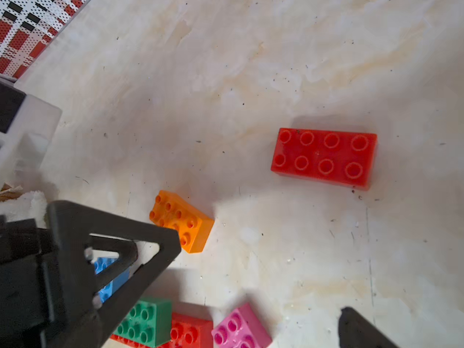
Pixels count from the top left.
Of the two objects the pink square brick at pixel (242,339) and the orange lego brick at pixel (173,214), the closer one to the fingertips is the pink square brick.
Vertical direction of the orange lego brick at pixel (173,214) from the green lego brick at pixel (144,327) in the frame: up
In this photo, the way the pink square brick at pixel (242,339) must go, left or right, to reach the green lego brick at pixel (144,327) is left.
